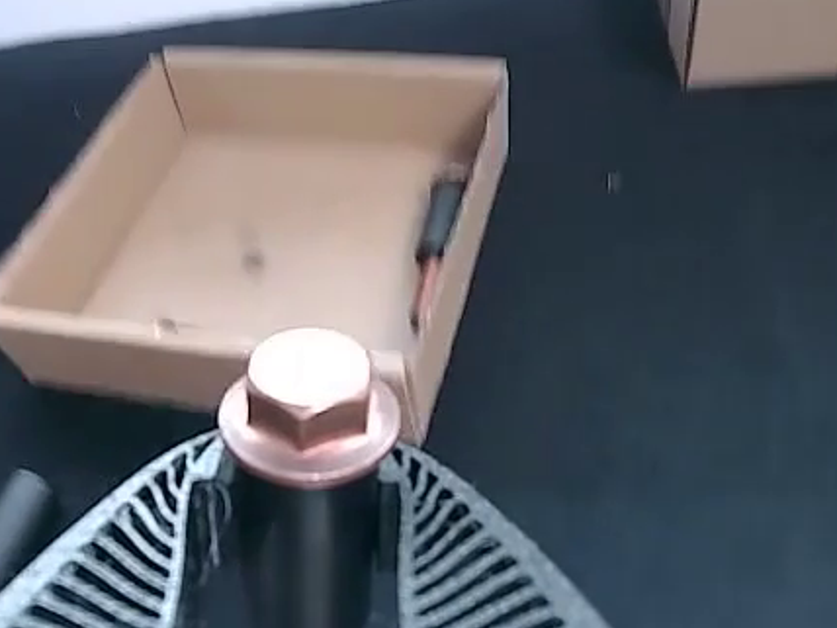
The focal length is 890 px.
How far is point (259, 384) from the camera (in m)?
0.113
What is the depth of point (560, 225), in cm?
35.3
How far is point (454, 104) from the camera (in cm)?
37.0
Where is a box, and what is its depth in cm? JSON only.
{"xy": [241, 202], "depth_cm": 39.9}
